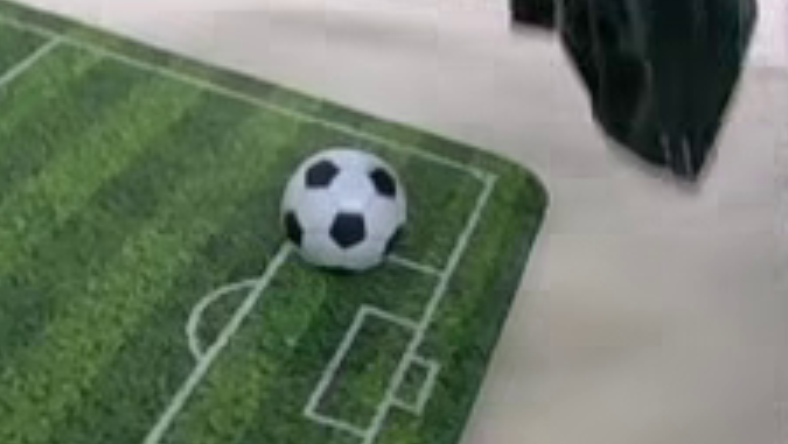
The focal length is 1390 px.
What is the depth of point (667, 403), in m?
0.252
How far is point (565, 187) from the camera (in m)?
0.311
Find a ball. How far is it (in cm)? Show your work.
Position in the image: (344, 211)
Opposite edges: (344, 148), (344, 270)
Size in the image = 270 - 148 = 122 px
True size ≈ 2.3 cm
Depth = focal length · true size / size in the image = 1390 · 2.3 / 122 = 26.2 cm
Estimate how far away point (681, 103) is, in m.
0.226
